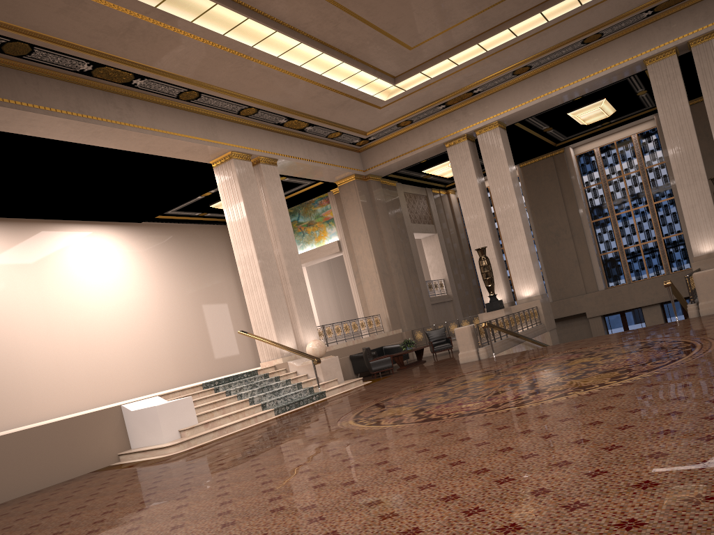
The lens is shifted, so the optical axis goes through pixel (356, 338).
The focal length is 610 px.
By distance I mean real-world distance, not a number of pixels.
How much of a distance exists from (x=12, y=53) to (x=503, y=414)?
1019 centimetres

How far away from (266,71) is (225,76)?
36.0 inches

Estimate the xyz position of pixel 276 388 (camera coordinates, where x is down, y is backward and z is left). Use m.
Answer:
(1.13, -13.80, 1.81)

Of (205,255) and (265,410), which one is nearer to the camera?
(265,410)

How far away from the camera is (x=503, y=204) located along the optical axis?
18.3 m

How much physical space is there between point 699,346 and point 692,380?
2408 mm

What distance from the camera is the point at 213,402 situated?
12.2 m

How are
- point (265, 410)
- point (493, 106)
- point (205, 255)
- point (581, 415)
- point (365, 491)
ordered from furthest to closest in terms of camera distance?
point (205, 255)
point (493, 106)
point (265, 410)
point (581, 415)
point (365, 491)

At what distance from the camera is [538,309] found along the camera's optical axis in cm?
1786

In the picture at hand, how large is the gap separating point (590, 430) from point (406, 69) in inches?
520

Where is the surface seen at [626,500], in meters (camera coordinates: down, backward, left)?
(0.81, -3.06, -1.34)

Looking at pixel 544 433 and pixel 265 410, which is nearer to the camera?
pixel 544 433

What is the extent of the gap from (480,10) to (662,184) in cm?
1254

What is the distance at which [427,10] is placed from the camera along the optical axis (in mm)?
12867

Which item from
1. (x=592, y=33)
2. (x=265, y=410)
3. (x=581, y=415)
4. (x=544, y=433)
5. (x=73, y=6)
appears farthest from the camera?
(x=592, y=33)

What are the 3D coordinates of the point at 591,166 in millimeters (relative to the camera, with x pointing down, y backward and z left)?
(-6612, -23716, -9058)

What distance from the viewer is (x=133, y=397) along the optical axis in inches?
712

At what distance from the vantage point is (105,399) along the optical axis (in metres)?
17.3

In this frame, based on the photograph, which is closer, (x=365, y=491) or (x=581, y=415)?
(x=365, y=491)

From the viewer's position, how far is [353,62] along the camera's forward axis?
14.3 m

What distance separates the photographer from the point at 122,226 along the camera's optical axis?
18982 mm

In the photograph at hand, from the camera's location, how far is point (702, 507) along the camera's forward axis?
275 cm

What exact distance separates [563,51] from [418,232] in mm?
8494
